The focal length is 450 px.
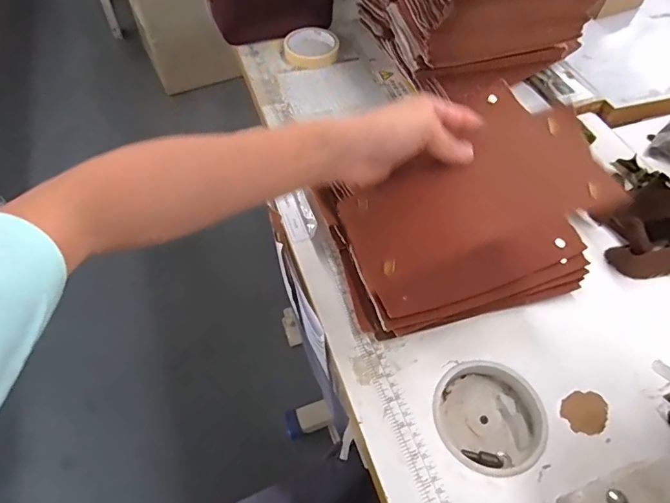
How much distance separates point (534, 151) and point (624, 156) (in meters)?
0.289

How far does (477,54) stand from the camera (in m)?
0.624

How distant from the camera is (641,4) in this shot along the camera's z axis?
2.773 feet

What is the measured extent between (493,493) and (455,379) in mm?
111

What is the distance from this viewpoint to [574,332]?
1.606ft

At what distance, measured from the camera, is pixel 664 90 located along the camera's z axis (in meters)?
0.707

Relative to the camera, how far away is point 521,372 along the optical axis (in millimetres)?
469

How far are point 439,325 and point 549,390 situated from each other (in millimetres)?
124

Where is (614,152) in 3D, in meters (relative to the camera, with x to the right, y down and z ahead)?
(0.382, -0.136, 0.619)

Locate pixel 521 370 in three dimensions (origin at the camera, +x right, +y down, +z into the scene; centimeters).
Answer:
(19.4, 12.4, 47.0)

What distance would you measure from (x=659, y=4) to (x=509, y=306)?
0.764 m

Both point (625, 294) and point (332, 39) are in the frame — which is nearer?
point (625, 294)

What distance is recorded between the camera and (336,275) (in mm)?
525

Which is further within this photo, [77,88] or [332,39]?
[77,88]

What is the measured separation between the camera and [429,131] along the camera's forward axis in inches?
14.61

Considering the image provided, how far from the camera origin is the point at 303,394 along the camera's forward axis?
1056 mm

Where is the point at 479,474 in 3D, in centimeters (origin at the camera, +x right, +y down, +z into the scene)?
(13.2, 20.4, 41.3)

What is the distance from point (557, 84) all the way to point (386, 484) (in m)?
0.632

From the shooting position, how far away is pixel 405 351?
18.79 inches

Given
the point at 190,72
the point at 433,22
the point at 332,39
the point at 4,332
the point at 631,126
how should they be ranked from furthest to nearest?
the point at 190,72 > the point at 332,39 > the point at 631,126 > the point at 433,22 > the point at 4,332

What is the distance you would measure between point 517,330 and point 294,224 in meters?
0.288

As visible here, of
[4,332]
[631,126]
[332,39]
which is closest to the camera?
[4,332]

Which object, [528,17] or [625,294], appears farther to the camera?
[528,17]
